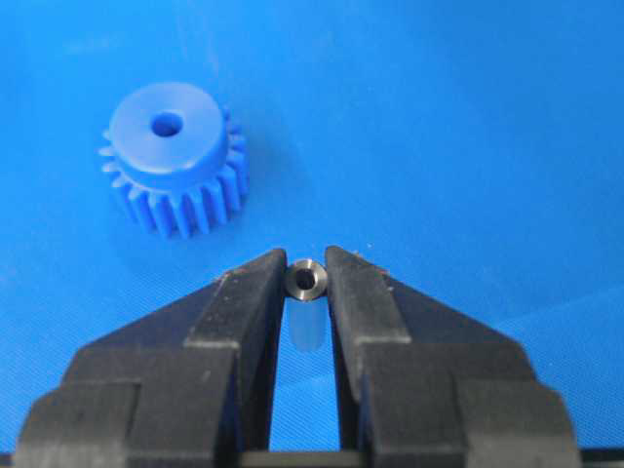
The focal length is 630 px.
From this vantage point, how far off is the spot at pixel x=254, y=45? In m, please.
0.331 metres
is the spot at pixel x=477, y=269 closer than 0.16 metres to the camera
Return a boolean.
false
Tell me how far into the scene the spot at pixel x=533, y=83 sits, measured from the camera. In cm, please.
32.8 centimetres
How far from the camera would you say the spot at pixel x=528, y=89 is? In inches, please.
12.9 inches
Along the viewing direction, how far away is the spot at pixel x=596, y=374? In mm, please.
254 millimetres
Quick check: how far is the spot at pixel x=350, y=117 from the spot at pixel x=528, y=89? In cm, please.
9.5 centimetres
